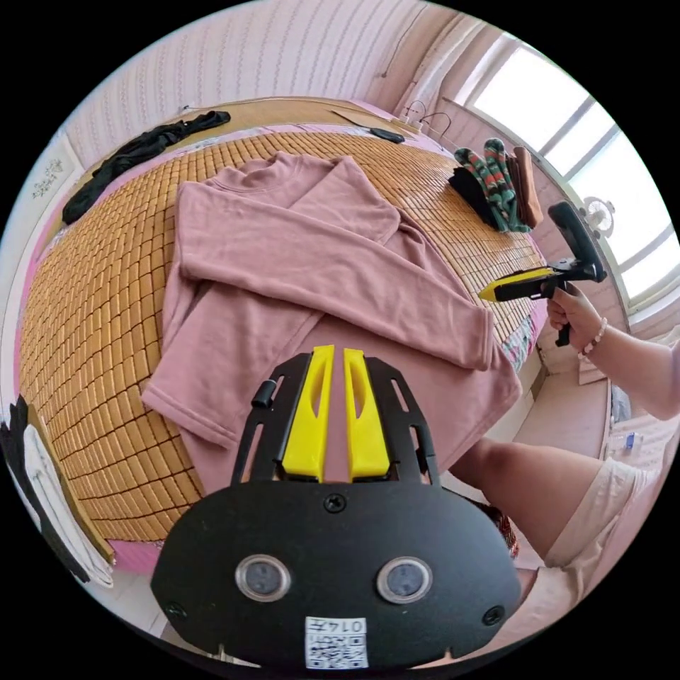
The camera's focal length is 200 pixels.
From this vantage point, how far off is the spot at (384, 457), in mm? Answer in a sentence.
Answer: Relative to the camera, the spot at (384, 457) sits at a depth of 64 millimeters.
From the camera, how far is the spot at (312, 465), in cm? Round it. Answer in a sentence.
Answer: Looking through the camera, the spot at (312, 465) is about 6 centimeters away.
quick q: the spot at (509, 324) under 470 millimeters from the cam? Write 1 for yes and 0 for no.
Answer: 1
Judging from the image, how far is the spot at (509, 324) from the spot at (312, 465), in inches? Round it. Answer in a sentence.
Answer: The 3D distance between the spot at (509, 324) and the spot at (312, 465) comes to 17 inches.
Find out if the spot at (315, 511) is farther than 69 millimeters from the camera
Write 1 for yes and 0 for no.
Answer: 0
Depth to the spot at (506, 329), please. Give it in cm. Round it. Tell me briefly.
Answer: The depth of the spot at (506, 329) is 31 centimeters.
